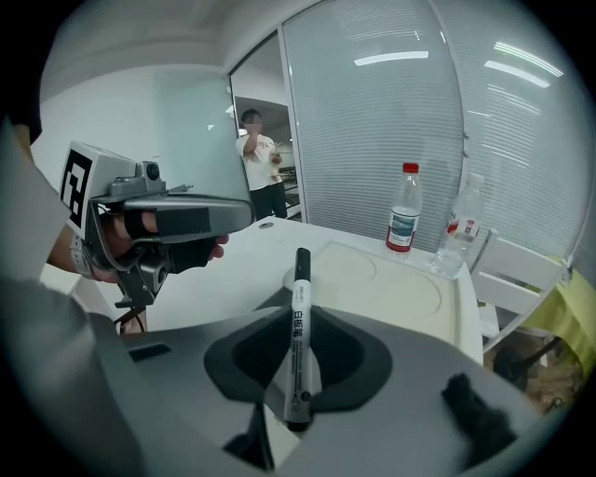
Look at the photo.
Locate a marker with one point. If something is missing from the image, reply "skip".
(301, 306)
